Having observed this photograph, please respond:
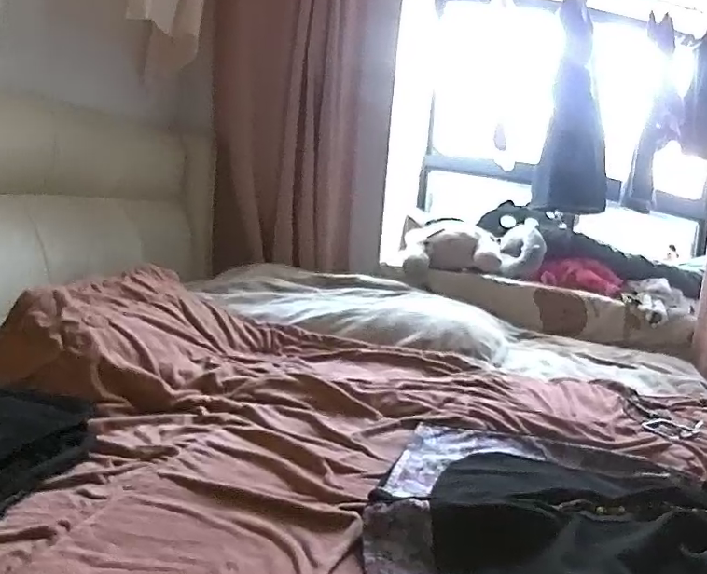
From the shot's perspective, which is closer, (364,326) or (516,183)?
(364,326)

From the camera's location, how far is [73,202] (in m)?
1.342

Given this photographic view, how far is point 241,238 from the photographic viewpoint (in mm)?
2011

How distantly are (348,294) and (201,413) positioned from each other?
2.683 feet

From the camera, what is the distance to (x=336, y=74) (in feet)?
6.067

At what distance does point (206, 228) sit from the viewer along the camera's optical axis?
1.995m

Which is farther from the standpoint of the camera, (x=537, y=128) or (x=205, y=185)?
(x=537, y=128)

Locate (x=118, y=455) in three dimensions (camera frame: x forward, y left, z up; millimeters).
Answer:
(680, 307, -205)

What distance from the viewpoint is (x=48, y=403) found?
0.659 metres

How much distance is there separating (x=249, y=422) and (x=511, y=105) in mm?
2105

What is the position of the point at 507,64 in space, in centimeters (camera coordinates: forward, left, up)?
(243.0, -67.6, 104.9)

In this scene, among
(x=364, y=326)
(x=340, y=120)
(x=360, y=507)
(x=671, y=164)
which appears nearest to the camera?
(x=360, y=507)

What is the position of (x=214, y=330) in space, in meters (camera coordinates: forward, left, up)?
(1.227, 0.302, -0.087)

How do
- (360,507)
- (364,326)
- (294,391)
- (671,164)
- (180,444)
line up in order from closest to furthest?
(360,507), (180,444), (294,391), (364,326), (671,164)

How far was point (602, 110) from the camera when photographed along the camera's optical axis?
220.5 cm

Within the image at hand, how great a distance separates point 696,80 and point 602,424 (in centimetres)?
183.6

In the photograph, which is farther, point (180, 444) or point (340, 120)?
point (340, 120)

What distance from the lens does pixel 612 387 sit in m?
1.209

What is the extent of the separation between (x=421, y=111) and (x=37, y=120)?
5.013 ft

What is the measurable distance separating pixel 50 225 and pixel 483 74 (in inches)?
76.73

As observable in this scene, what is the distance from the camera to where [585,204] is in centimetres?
227.6

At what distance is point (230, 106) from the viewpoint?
76.85 inches

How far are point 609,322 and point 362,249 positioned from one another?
0.913 meters
